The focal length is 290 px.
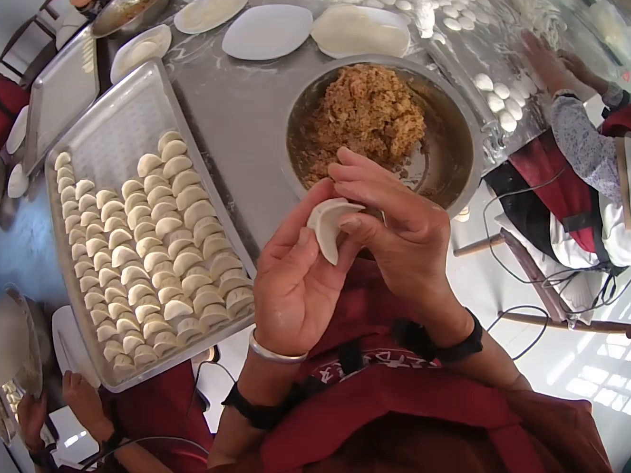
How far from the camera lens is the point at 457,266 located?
3.365 feet

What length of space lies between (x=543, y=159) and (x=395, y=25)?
0.432m

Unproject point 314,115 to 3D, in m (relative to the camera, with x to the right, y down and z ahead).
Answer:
(-0.002, -0.189, 0.434)

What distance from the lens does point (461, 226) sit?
40.04 inches

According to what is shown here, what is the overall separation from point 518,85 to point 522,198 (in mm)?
251

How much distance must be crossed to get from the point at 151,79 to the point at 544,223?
911mm

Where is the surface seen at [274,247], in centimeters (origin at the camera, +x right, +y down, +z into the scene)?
(-3.5, 1.0, 25.0)

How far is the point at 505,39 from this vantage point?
0.479 m

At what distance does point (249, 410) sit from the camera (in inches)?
10.43

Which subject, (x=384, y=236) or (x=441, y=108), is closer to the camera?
(x=384, y=236)

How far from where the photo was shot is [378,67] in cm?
34.1

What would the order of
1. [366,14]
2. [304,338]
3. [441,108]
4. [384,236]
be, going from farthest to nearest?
[366,14] → [441,108] → [304,338] → [384,236]

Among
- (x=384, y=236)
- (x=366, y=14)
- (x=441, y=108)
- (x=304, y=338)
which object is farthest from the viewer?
(x=366, y=14)

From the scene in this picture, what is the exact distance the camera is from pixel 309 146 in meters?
0.444

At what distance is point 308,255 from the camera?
0.757 ft

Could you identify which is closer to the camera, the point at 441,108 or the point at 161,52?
the point at 441,108

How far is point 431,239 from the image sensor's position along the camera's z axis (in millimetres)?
212

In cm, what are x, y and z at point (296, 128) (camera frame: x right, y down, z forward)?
(-2.8, -15.7, 40.6)

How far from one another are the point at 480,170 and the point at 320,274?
0.897 feet

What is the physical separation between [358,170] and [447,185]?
0.769 feet

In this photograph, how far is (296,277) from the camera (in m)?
0.230

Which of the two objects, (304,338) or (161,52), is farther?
(161,52)

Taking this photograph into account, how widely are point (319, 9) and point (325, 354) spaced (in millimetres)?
705
